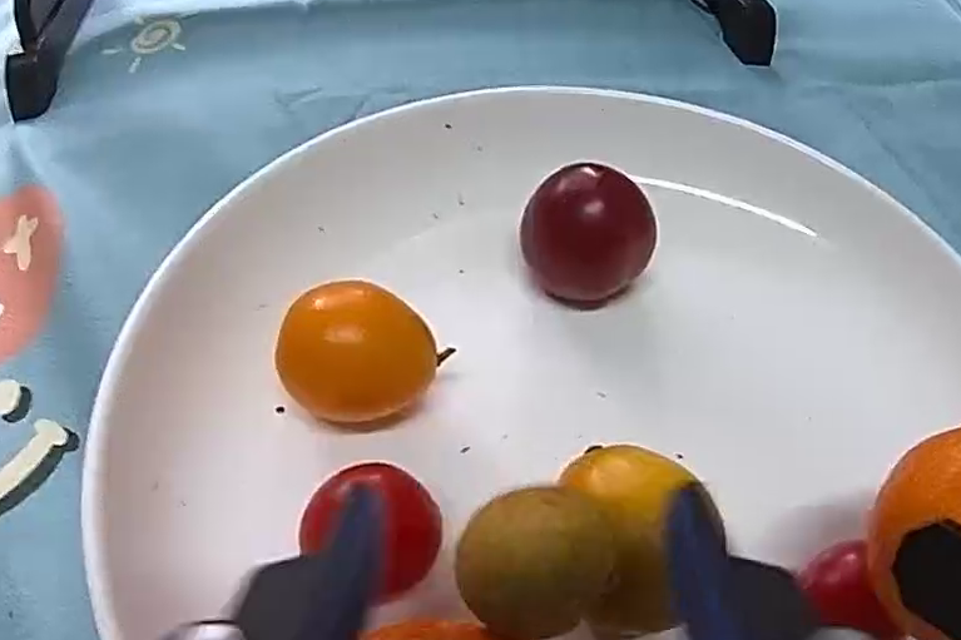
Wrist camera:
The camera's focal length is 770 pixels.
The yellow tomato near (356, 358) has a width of 3.7 cm.
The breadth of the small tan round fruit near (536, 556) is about 2.7 cm.
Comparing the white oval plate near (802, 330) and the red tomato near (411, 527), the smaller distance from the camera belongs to the red tomato.
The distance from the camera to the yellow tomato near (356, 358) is 17.5 cm.
